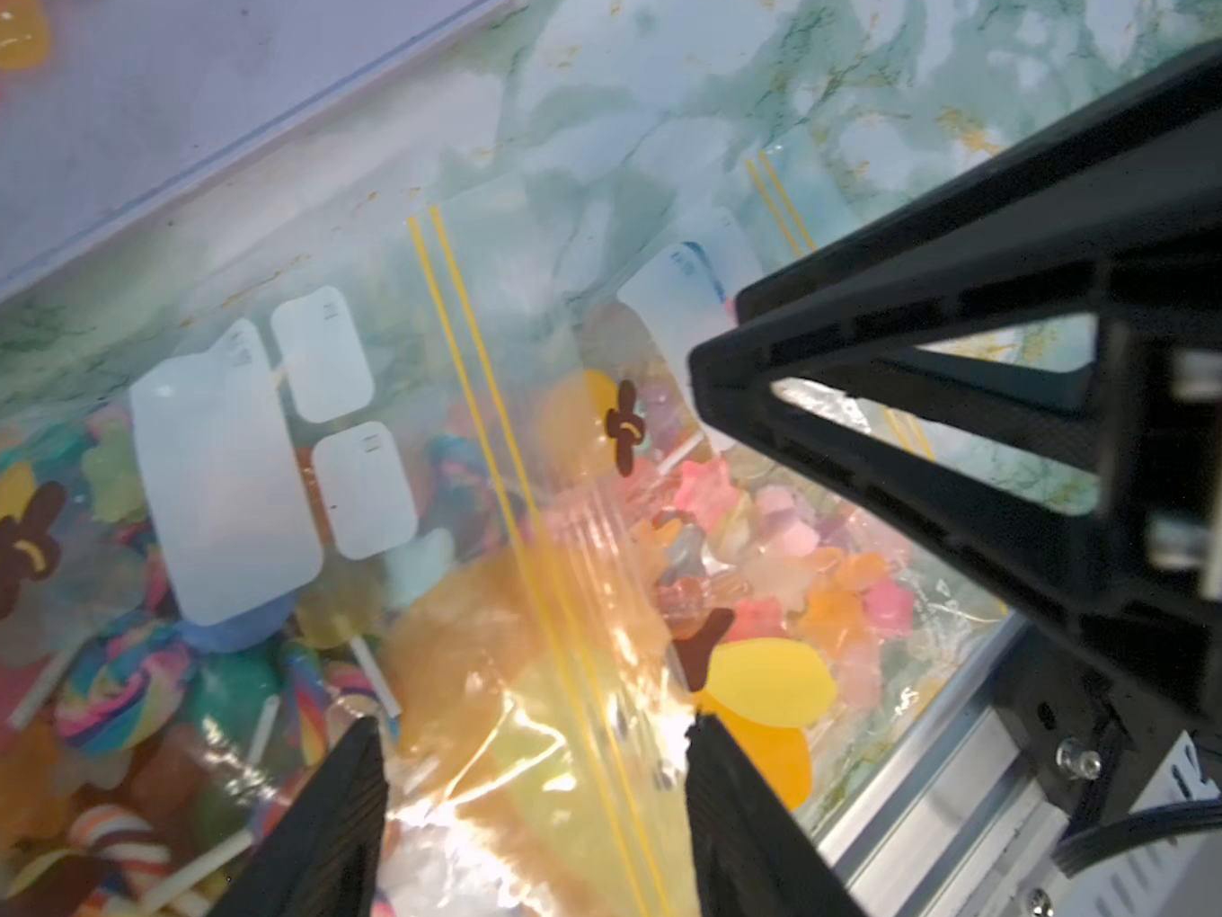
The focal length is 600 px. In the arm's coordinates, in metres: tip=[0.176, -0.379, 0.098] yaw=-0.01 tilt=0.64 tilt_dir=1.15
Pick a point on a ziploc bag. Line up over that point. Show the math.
Ziploc bag: at (25, 648)
Spot straight below the gripper: (462, 656)
Gap right in the picture ≈ -0.088 m
Gap up in the picture ≈ 0.009 m
Picture right, in the arm's axes = (cos(yaw), sin(yaw)) = (cos(-0.01), sin(-0.01)) = (1.000, -0.010)
Picture up, in the arm's axes = (-sin(yaw), cos(yaw)) = (0.010, 1.000)
Move = gap right × picture right + gap up × picture up = -0.088 × (1.000, -0.010) + 0.009 × (0.010, 1.000) = (-0.088, 0.010) m
Target = tip + move = (0.176, -0.379) + (-0.088, 0.010) = (0.088, -0.369) m
Length of the move = √((-0.088)² + 0.010²) = 0.089 m
Lined up before moving (within 0.02 m)? 0.089 ≥ 0.02, so no
